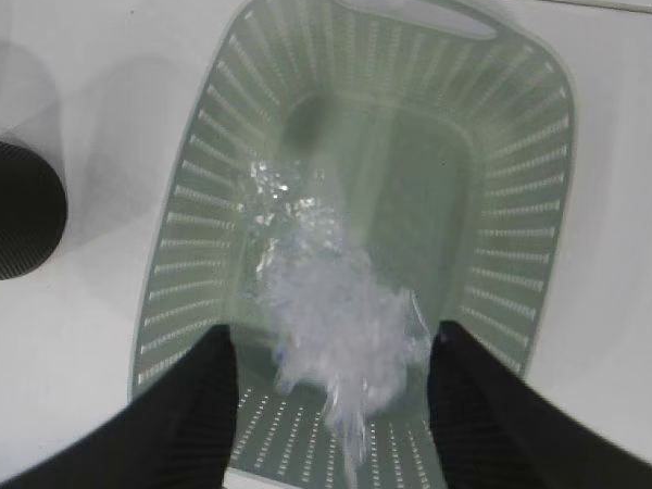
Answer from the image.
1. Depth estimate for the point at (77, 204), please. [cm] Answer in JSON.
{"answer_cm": 31.6}
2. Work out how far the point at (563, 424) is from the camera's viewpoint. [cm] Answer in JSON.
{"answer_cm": 7.8}
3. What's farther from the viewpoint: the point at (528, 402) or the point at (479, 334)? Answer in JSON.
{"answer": "point at (479, 334)"}
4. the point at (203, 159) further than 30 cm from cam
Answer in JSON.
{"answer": false}
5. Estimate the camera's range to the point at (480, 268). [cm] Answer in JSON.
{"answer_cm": 29.9}
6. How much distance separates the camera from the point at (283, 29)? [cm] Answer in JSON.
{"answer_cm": 24.9}
